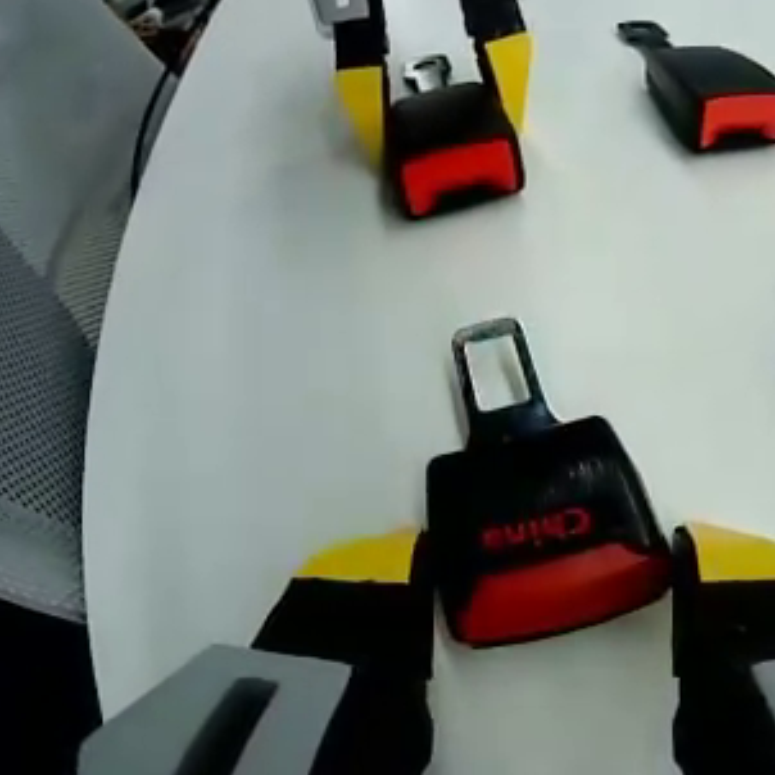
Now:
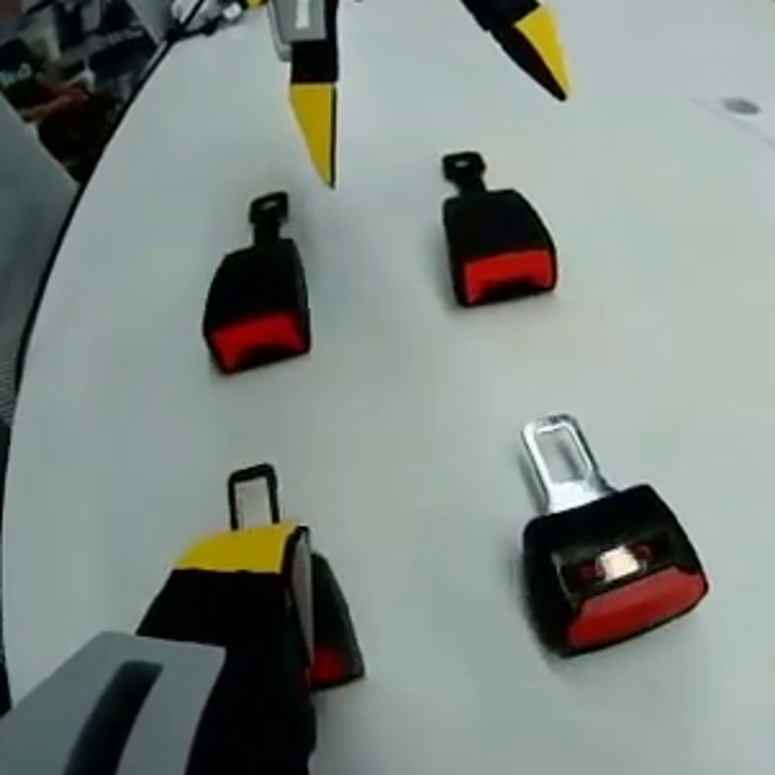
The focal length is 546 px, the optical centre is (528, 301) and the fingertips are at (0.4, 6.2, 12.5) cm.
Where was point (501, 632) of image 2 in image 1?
out of view
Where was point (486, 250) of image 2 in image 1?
[721, 91]
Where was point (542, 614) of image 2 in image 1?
out of view
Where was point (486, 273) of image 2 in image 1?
[724, 115]
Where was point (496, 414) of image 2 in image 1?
[760, 257]
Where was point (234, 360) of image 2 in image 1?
[426, 202]
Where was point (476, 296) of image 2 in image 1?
[709, 140]
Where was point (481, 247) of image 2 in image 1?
[714, 89]
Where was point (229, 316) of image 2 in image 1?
[428, 146]
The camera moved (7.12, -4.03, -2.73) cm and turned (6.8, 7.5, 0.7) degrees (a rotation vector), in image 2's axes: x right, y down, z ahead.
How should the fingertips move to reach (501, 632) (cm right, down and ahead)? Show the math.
Match in image 1: out of view, so can't triangulate
Depth ≈ 15.3 cm
Right of the camera ≈ -0.9 cm
Down from the camera ≈ 10.7 cm
Offset = (right, down, depth) − fingertips = (-0.9, 10.7, 15.3) − (0.4, 6.2, 12.5) = (-1.3, 4.5, 2.8) cm
Would closing now pinch that exact spot? no
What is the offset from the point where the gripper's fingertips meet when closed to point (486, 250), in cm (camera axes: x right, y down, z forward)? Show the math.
Match in image 1: (721, 91)
Lens distortion: too large to triangulate
Depth ≈ 25.2 cm
Right of the camera = (x − centre x) × depth ÷ focal length = (486 − 528) × 25.2 ÷ 546 = -1.9 cm
Down from the camera = (y − centre y) × depth ÷ focal length = (250 − 301) × 25.2 ÷ 546 = -2.4 cm
Offset = (right, down, depth) − fingertips = (-1.9, -2.4, 25.2) − (0.4, 6.2, 12.5) = (-2.3, -8.6, 12.7) cm
Would closing now pinch that exact spot? no
